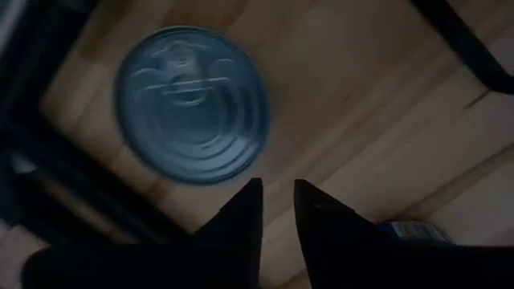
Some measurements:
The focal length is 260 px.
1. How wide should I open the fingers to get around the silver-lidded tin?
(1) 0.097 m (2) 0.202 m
1
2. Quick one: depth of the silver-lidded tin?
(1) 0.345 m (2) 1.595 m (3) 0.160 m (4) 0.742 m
3
